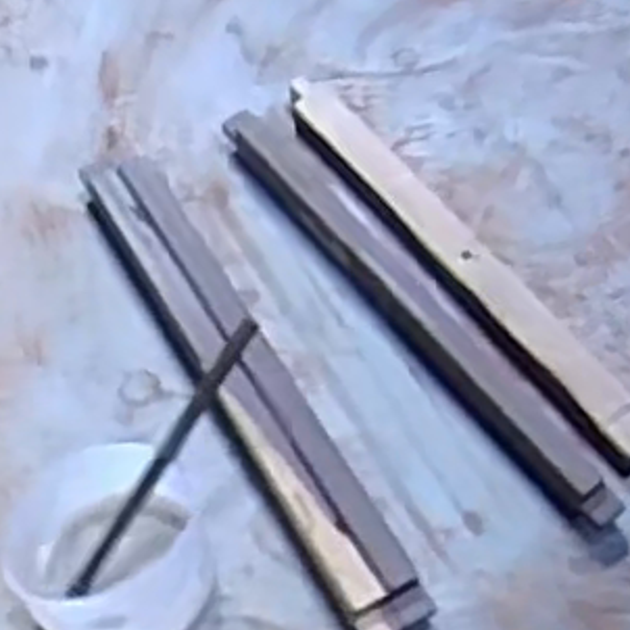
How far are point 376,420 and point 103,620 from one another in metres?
0.201

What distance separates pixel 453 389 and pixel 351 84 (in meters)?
0.255

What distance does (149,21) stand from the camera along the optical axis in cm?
98.5

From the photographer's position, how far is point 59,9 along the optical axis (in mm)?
995

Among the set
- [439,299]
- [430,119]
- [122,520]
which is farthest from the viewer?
[430,119]

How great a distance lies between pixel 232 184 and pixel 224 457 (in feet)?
0.638

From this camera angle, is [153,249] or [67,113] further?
[67,113]

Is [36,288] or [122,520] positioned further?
[36,288]

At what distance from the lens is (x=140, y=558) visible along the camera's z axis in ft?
2.434

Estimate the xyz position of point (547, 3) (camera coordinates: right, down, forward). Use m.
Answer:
(0.169, -0.227, 0.967)

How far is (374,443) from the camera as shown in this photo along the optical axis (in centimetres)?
78.7

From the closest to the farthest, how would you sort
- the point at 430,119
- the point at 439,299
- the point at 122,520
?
the point at 122,520
the point at 439,299
the point at 430,119

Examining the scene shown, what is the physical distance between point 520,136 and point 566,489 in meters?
0.263

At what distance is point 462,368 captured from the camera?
80.2 cm

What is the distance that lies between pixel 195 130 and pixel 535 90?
235 mm

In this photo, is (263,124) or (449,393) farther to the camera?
(263,124)

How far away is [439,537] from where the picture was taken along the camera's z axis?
75.7cm

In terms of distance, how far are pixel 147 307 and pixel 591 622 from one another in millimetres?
327

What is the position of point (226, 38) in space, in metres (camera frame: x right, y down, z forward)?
(-0.063, -0.198, 0.979)

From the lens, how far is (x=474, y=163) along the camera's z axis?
89.5 centimetres

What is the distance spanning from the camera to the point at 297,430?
77.8cm

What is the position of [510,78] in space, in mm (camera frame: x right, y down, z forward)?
(136, -166, 935)

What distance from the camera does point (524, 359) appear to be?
800 millimetres
